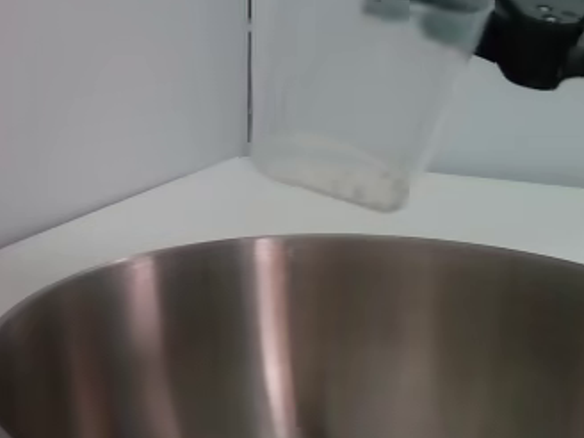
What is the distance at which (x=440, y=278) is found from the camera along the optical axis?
410 mm

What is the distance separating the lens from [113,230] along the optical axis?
74.0 centimetres

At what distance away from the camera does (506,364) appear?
15.55 inches

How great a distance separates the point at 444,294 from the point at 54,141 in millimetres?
395

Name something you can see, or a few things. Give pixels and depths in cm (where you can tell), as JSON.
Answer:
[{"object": "cup", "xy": [360, 97]}, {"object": "bowl", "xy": [148, 358], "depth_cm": 38.0}]

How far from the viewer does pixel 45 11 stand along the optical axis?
700mm

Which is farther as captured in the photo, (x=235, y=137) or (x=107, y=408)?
(x=235, y=137)

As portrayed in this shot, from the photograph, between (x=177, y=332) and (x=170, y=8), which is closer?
(x=177, y=332)

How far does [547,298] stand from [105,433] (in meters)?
0.158

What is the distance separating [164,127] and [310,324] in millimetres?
463

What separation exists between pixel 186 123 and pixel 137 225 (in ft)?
0.508

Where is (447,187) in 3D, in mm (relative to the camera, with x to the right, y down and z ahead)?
(120, -25, 862)

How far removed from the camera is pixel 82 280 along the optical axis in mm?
361

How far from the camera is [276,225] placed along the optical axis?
752mm

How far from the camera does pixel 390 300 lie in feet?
1.360

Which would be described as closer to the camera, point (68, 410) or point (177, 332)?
point (68, 410)

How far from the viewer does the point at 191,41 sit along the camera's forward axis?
86.7 centimetres

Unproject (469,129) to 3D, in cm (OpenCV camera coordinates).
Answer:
(14.1, -7.3, 89.0)
